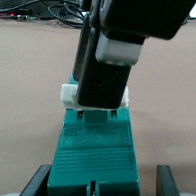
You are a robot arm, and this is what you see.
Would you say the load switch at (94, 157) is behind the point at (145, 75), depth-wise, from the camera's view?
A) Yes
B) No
B

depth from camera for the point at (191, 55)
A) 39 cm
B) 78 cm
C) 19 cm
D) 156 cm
A

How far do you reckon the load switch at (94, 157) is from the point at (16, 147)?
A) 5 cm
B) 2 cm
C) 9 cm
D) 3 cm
C

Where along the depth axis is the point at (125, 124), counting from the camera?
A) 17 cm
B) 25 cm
A

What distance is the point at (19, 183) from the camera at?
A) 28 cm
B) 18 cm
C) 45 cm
B

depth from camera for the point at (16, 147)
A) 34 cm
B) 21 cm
B

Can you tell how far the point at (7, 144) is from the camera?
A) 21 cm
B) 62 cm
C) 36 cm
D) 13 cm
A

